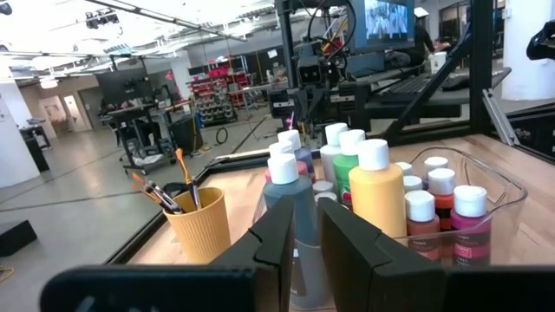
lateral/vertical alignment correction for the cup seen at (x=201, y=226)
Answer in centimeters.
11.5 left / 15.6 down

How far forward, along the gripper's axis, is the cup seen at (x=201, y=226) from the tips of the jaws, in centimeters? Just the number.
22.2

